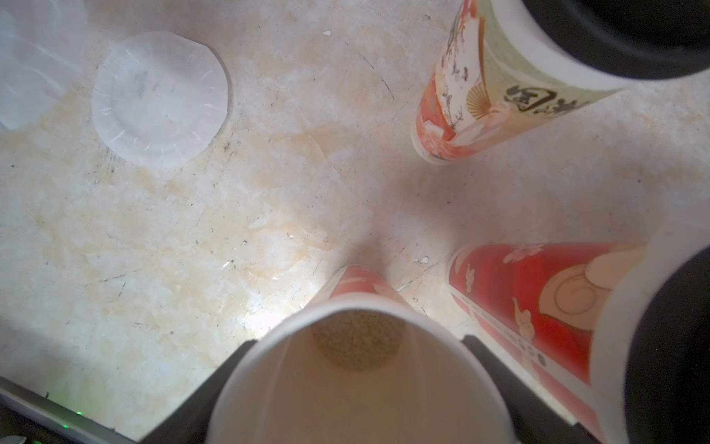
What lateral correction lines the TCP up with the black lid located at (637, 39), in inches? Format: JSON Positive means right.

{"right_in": 2.9}

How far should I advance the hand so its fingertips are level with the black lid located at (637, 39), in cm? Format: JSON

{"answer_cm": 1.7}

